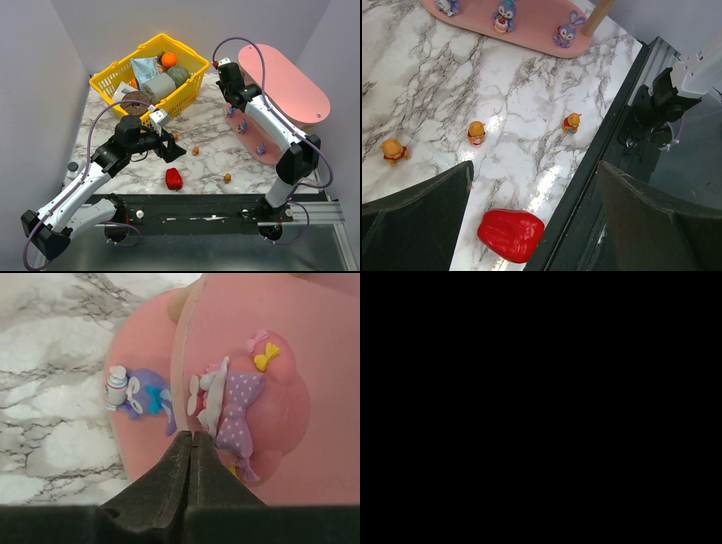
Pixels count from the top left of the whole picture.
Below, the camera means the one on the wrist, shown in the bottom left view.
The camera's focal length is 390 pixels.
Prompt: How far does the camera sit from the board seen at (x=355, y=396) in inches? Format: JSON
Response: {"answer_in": 8.4}

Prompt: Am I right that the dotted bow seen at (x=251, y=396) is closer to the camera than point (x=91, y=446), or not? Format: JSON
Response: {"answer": true}

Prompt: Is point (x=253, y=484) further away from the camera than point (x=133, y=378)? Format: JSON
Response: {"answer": false}

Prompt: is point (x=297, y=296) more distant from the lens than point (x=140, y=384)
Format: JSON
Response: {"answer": false}

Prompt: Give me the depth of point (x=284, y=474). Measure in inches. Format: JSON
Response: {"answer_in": 7.8}

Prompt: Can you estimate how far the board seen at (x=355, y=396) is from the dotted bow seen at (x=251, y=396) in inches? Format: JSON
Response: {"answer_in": 3.1}

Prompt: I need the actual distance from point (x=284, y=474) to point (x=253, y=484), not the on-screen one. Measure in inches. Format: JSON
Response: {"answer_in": 0.8}

